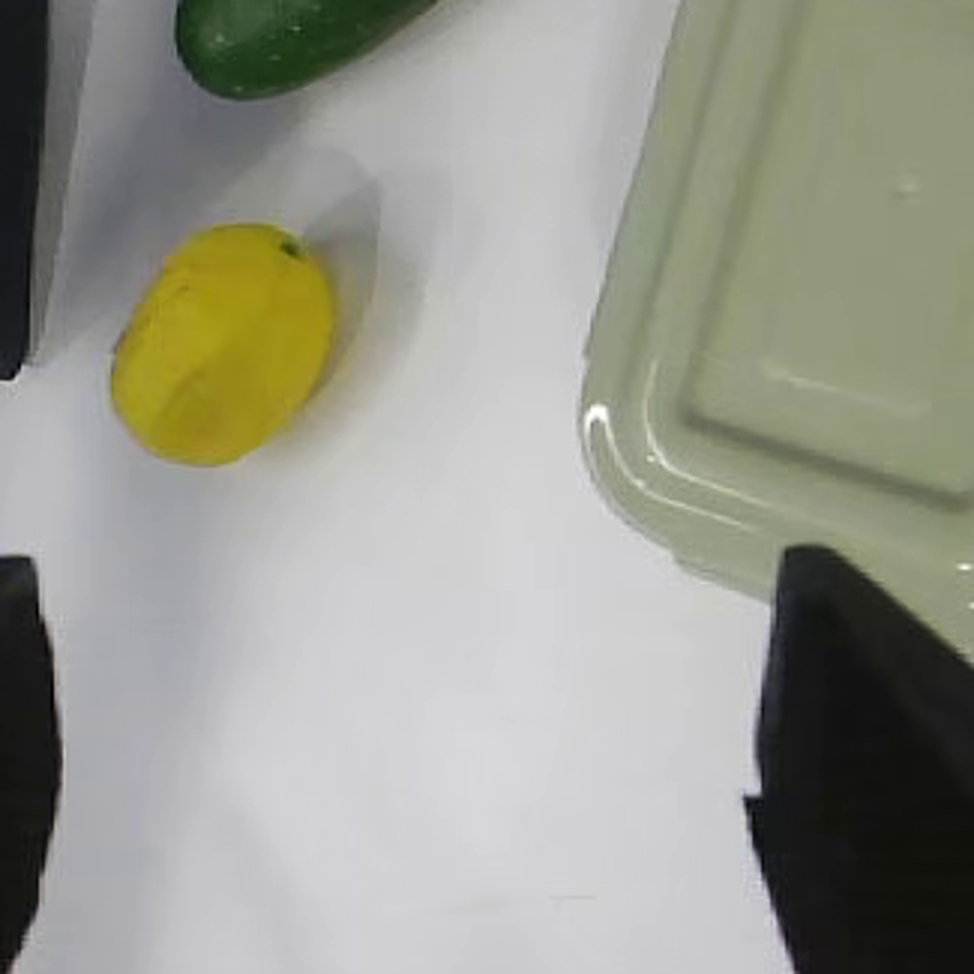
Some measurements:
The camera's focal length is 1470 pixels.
Suppose the left side of the image were blacked out. Would the lemon be hidden? Answer: yes
Ignoring the half of the frame that the lemon is missing from, which half remains to look at, left or right? Answer: left
